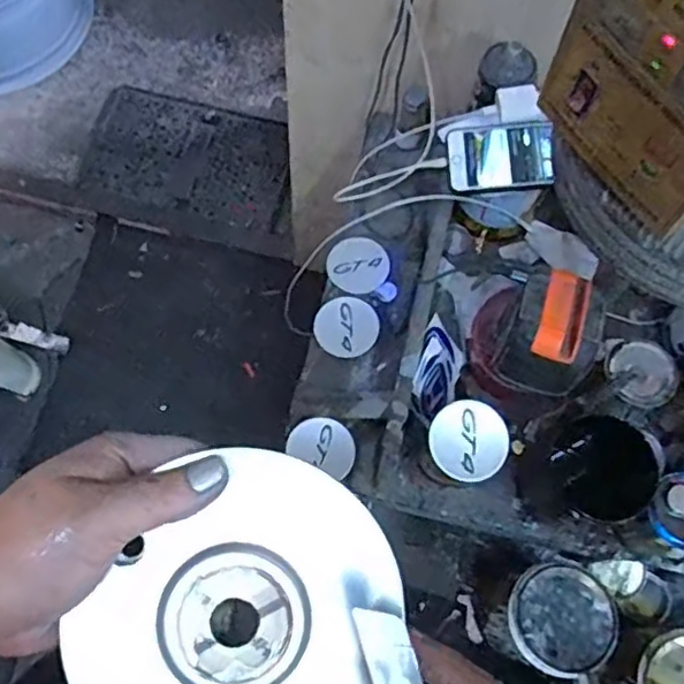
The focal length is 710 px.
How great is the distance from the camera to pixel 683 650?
41.80 inches

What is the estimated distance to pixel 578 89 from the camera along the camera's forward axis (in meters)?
0.421

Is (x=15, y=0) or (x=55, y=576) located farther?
(x=15, y=0)

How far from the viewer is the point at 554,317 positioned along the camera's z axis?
2.162 feet

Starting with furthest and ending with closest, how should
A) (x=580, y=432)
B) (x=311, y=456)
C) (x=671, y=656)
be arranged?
(x=671, y=656), (x=311, y=456), (x=580, y=432)

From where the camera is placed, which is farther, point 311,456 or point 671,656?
point 671,656

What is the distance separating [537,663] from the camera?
3.448 feet

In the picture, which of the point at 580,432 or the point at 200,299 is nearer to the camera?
the point at 580,432

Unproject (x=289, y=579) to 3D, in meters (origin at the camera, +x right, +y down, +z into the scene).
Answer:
(-0.022, 0.102, 0.305)

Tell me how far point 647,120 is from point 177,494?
0.312 metres

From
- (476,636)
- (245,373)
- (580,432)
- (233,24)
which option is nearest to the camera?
(580,432)

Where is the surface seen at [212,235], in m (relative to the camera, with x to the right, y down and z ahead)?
(-0.276, -0.227, 1.518)

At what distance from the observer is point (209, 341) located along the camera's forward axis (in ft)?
4.746

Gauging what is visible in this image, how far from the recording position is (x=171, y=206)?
1533 millimetres

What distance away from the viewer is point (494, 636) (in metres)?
1.203

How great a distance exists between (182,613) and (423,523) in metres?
1.042

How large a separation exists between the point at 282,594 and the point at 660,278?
336mm

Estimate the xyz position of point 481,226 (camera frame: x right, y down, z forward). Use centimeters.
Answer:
(17.4, -14.4, 88.5)

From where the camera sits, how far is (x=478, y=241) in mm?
890

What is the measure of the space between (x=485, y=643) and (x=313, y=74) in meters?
0.955

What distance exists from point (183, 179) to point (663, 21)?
1332 mm

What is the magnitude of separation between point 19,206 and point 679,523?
1.403 meters

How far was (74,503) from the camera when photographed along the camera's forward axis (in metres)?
0.276
